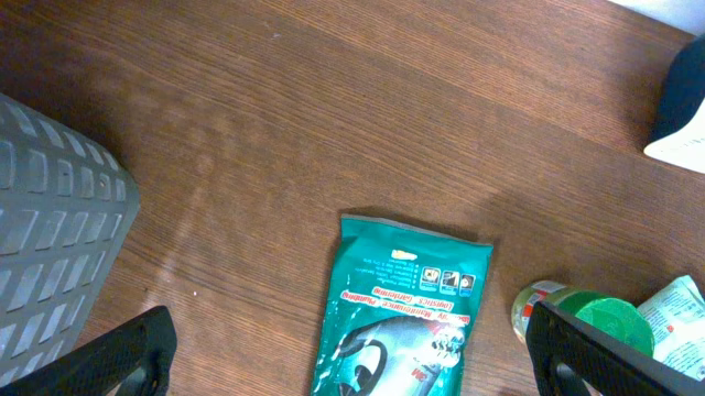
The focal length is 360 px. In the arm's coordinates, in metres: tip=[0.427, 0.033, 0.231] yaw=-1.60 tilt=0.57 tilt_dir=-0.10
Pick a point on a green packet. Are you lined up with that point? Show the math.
Green packet: at (410, 271)
Where the gripper would land: (339, 263)
Gap right in the picture ≈ 0.062 m
Gap up in the picture ≈ -0.005 m
Picture right, in the arm's axes = (cos(yaw), sin(yaw)) = (cos(-1.60), sin(-1.60)) = (-0.029, -1.000)
Picture up, in the arm's axes = (-sin(yaw), cos(yaw)) = (1.000, -0.029)
Move = gap right * picture right + gap up * picture up = 0.062 * (-0.029, -1.000) + (-0.005) * (1.000, -0.029) = (-0.007, -0.062) m
Goal = tip + move = (0.427, 0.033) + (-0.007, -0.062) = (0.420, -0.029) m
Distance to move = sqrt((-0.007)^2 + (-0.062)^2) = 0.062 m
Lined up (within 0.02 m)? 0.062 >= 0.02, so no
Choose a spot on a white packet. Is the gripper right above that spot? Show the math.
White packet: at (672, 311)
Where the gripper would land: (339, 263)
Gap right in the picture ≈ 0.298 m
Gap up in the picture ≈ -0.039 m
Picture right, in the arm's axes = (cos(yaw), sin(yaw)) = (cos(-1.60), sin(-1.60)) = (-0.029, -1.000)
Picture up, in the arm's axes = (-sin(yaw), cos(yaw)) = (1.000, -0.029)
Move = gap right * picture right + gap up * picture up = 0.298 * (-0.029, -1.000) + (-0.039) * (1.000, -0.029) = (-0.048, -0.297) m
Goal = tip + move = (0.427, 0.033) + (-0.048, -0.297) = (0.379, -0.264) m
Distance to move = sqrt((-0.048)^2 + (-0.297)^2) = 0.301 m
Lined up (within 0.02 m)? 0.301 >= 0.02, so no
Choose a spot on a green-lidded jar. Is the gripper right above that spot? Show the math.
Green-lidded jar: at (600, 309)
Where the gripper would land: (339, 263)
Gap right in the picture ≈ 0.191 m
Gap up in the picture ≈ -0.027 m
Picture right, in the arm's axes = (cos(yaw), sin(yaw)) = (cos(-1.60), sin(-1.60)) = (-0.029, -1.000)
Picture up, in the arm's axes = (-sin(yaw), cos(yaw)) = (1.000, -0.029)
Move = gap right * picture right + gap up * picture up = 0.191 * (-0.029, -1.000) + (-0.027) * (1.000, -0.029) = (-0.033, -0.190) m
Goal = tip + move = (0.427, 0.033) + (-0.033, -0.190) = (0.394, -0.157) m
Distance to move = sqrt((-0.033)^2 + (-0.190)^2) = 0.193 m
Lined up (within 0.02 m)? 0.193 >= 0.02, so no
